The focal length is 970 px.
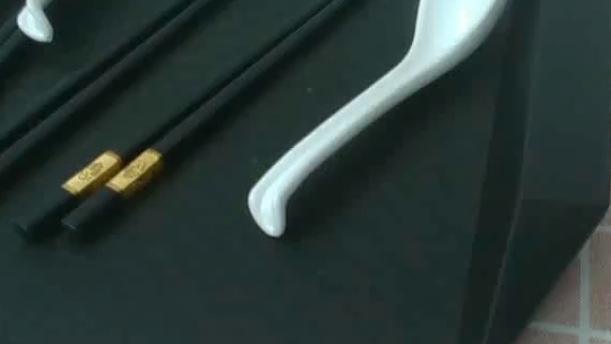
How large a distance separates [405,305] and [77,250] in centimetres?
10.7

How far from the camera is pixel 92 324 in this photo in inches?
11.59

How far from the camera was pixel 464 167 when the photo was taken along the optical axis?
0.324 metres

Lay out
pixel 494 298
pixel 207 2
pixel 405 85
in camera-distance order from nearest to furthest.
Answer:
pixel 494 298
pixel 405 85
pixel 207 2

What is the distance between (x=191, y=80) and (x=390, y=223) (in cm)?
10.5

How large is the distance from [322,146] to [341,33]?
0.089 metres

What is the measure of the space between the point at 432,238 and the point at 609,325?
0.059 metres

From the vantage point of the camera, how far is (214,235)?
1.031ft

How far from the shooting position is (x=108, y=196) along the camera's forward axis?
325 millimetres

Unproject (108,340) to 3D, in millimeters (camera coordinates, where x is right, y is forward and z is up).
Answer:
(-58, 289, -49)

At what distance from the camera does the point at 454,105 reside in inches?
13.66

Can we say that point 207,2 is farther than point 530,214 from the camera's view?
Yes

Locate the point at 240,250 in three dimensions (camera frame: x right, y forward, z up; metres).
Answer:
(-0.021, 0.309, -0.025)

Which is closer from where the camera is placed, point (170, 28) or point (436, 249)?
point (436, 249)

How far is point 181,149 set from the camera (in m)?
0.343

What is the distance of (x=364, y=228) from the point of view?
12.17 inches

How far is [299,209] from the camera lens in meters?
0.318

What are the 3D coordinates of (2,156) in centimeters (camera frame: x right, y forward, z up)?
(-10.5, 34.4, 0.5)

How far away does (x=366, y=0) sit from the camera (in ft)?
1.307

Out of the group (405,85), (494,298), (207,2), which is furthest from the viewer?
(207,2)

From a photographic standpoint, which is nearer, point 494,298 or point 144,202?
point 494,298

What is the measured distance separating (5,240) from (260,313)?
0.092 metres

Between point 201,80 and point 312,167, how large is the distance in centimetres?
8.2
